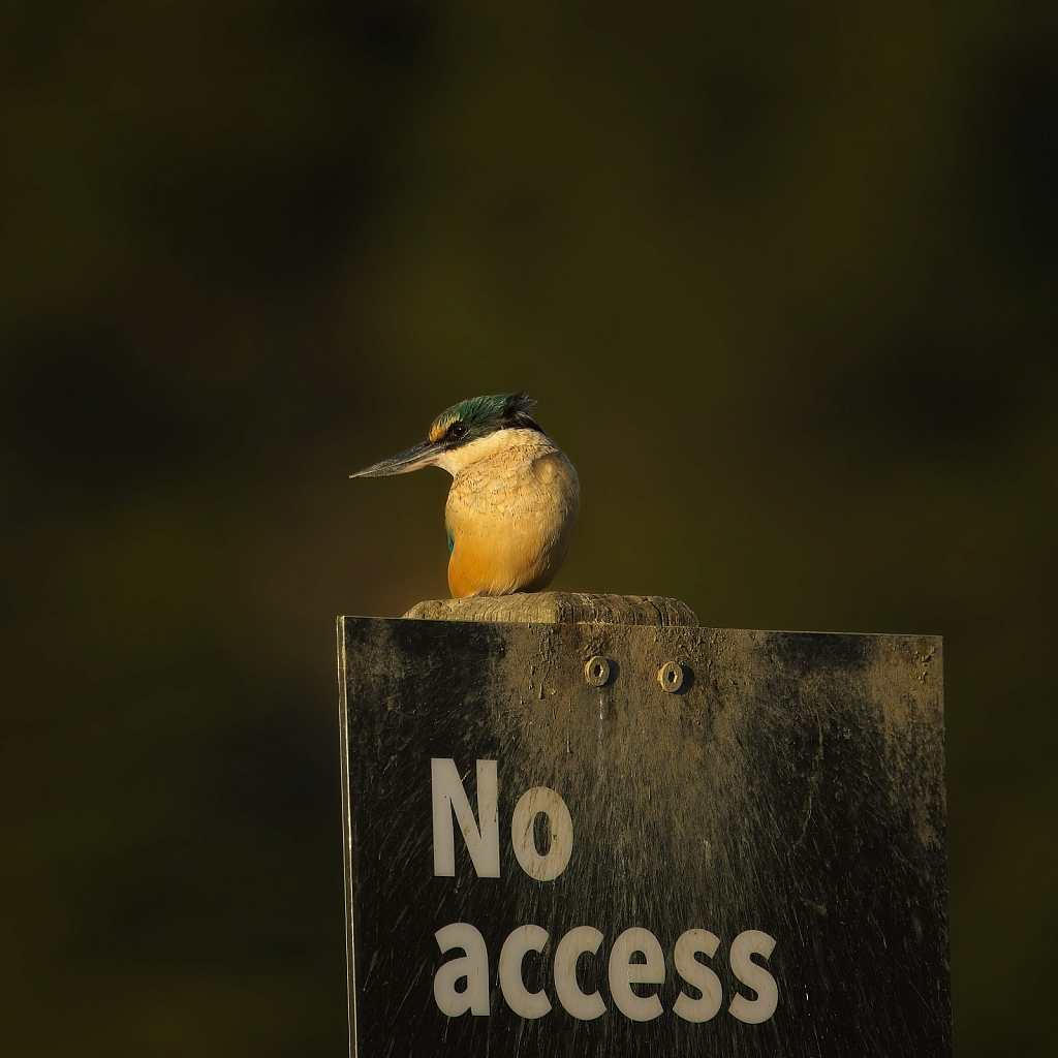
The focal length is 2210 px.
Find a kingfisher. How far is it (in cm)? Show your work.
Location: (497, 494)
Opposite edges: (466, 401), (529, 589)
Size in the image = √((529 − 466)² + (589 − 401)²) = 198 px
Real size ≈ 9.5 cm
Depth = focal length × real size / size in the image = 2210 × 9.5 / 198 = 106.0 cm
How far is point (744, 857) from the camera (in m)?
0.87
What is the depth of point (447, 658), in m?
0.85
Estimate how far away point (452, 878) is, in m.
0.83
